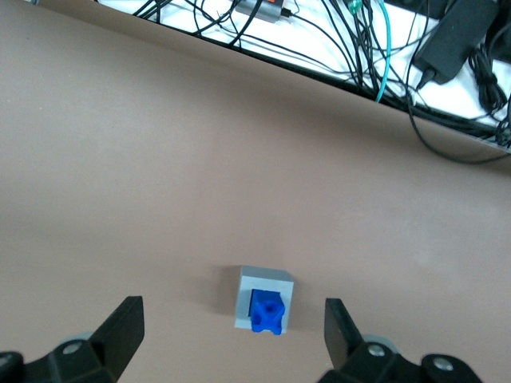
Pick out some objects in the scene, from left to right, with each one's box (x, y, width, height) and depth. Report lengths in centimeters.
- light gray block: [235, 266, 59, 68], 52.4 cm
- blue plastic block: [250, 290, 35, 45], 46.9 cm
- black power adapter: [413, 0, 86, 89], 61.3 cm

